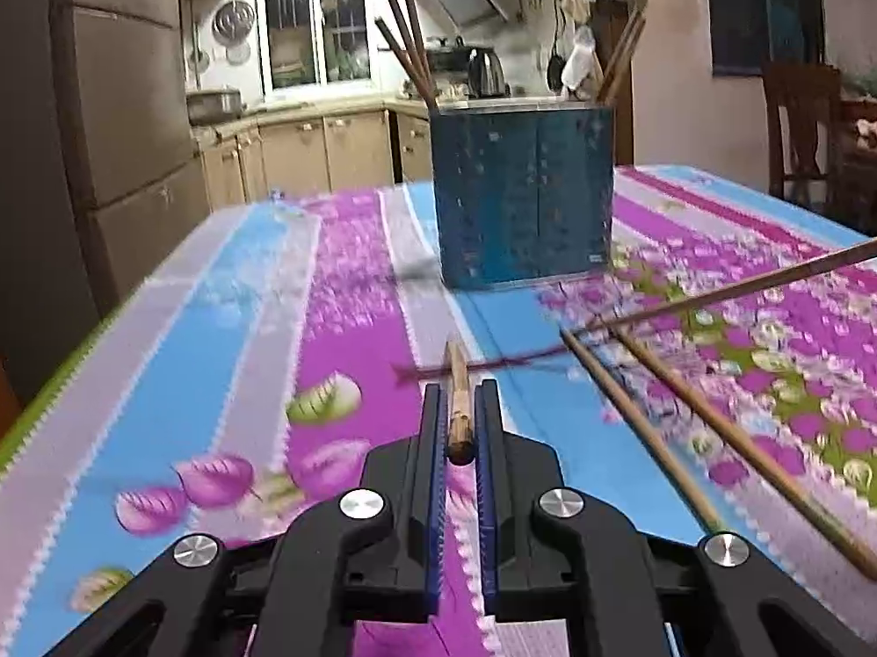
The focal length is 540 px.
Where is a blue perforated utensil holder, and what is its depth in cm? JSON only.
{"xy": [525, 175], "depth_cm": 40.6}
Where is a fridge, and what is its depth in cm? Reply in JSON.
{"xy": [70, 150], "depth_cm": 71.8}
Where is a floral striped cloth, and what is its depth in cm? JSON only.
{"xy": [236, 396], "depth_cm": 30.1}
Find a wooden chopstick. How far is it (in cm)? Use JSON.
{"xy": [695, 400], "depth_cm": 26.0}
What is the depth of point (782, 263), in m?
0.437
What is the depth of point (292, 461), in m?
0.245
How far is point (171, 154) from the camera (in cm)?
111.3
